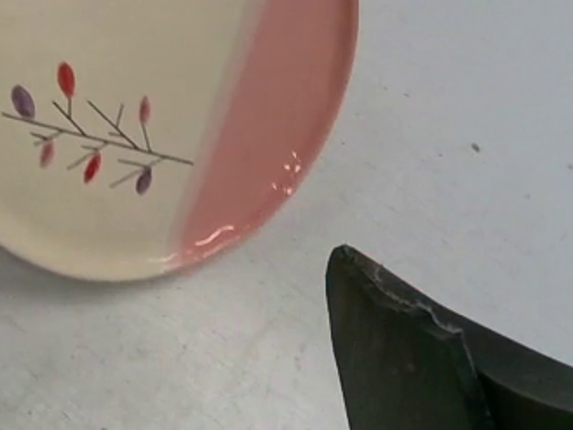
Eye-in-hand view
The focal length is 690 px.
Operator: What advance is still needed to bring the fingertips level with the cream-and-pink plate at (128, 93)? (Unit: cm)
Robot: 13.0
